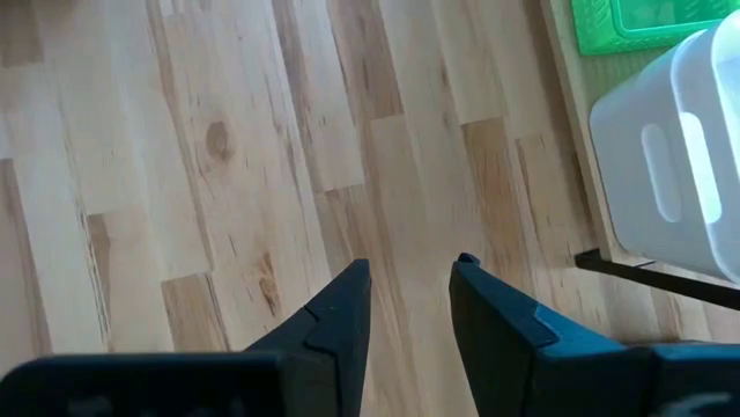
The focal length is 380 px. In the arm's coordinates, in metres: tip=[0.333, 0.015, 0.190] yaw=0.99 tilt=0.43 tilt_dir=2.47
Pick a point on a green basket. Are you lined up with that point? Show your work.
Green basket: at (620, 24)
Spot straight below the gripper: (381, 248)
Gap right in the picture ≈ 0.152 m
Gap up in the picture ≈ 0.149 m
Picture right, in the arm's axes = (cos(yaw), sin(yaw)) = (cos(0.99), sin(0.99)) = (0.549, 0.836)
Picture up, in the arm's axes = (-sin(yaw), cos(yaw)) = (-0.836, 0.549)
Move = gap right * picture right + gap up * picture up = 0.152 * (0.549, 0.836) + 0.149 * (-0.836, 0.549) = (-0.041, 0.209) m
New position = tip + move = (0.333, 0.015) + (-0.041, 0.209) = (0.292, 0.224) m
Distance to move = sqrt((-0.041)^2 + 0.209^2) = 0.213 m
Lined up (within 0.02 m)? 0.213 >= 0.02, so no
